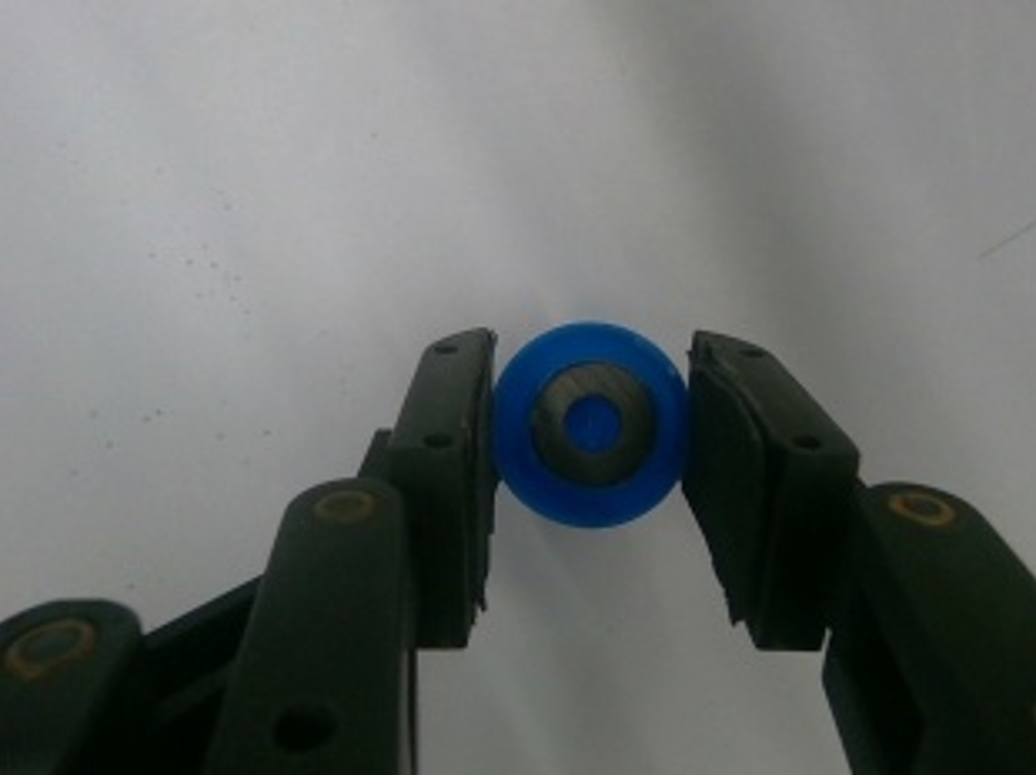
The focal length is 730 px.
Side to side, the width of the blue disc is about 2.4 cm.
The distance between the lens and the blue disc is 9.1 cm.
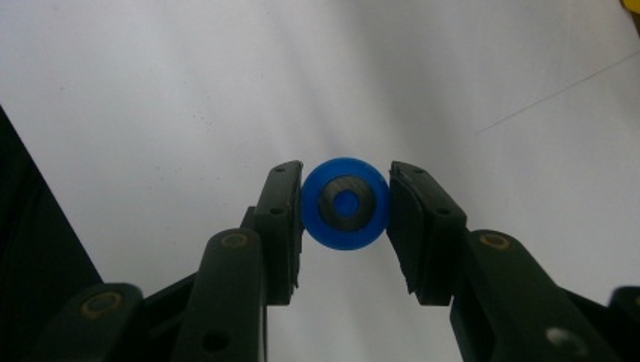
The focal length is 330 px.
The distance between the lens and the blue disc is 9.0 cm.
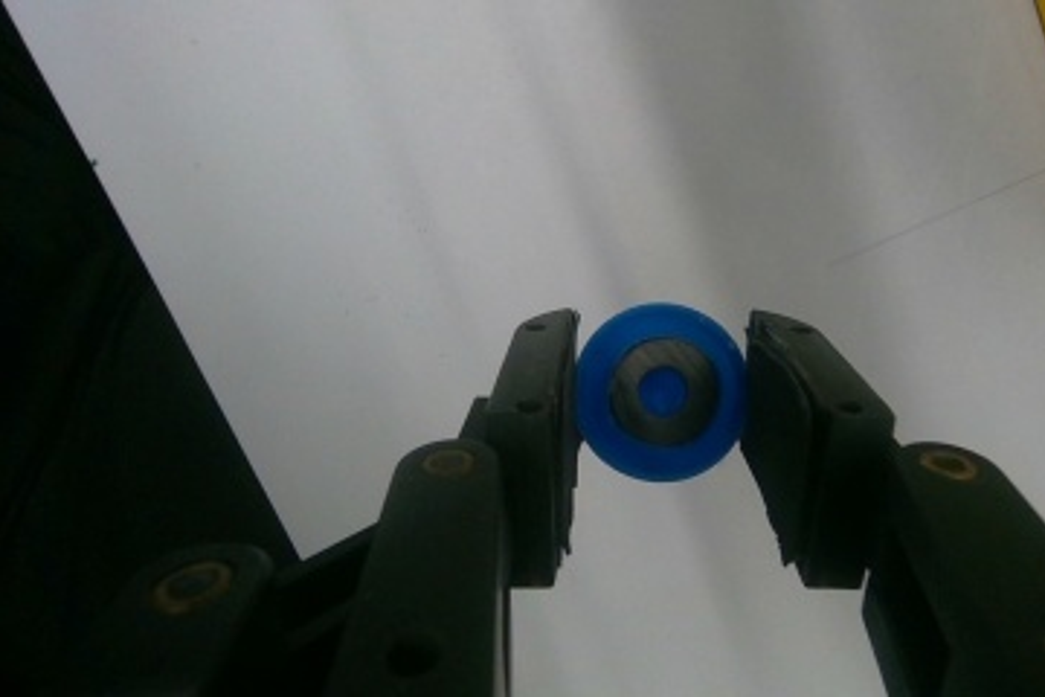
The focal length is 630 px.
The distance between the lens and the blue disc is 8.9 cm.
